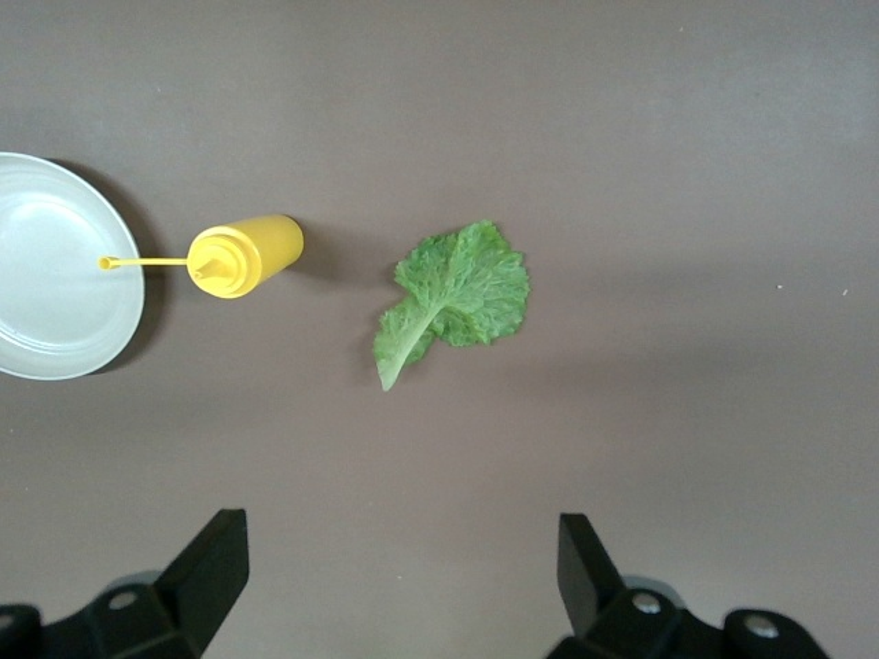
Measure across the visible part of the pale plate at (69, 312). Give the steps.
Physical span ≈ 18.4 cm
Edges: (72, 173), (72, 376)
Span in pixels = 376 − 173 = 203 px
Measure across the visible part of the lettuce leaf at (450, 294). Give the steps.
Physical span ≈ 14.0 cm
Edges: (381, 326), (521, 263)
Span in pixels = √((521 − 381)² + (326 − 263)²) = 154 px
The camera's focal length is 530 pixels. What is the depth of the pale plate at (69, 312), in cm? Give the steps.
Depth = focal length × physical span / span in pixels = 530 × 18.4 / 203 = 48.0 cm
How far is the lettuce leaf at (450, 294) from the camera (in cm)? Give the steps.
Depth = focal length × physical span / span in pixels = 530 × 14.0 / 154 = 48.2 cm
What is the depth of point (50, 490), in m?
0.547
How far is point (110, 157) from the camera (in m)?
0.461
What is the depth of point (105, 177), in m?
0.466
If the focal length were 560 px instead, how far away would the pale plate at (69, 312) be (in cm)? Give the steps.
Depth = focal length × physical span / span in pixels = 560 × 18.4 / 203 = 50.8 cm
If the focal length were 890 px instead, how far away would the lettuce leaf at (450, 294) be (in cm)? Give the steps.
Depth = focal length × physical span / span in pixels = 890 × 14.0 / 154 = 80.9 cm
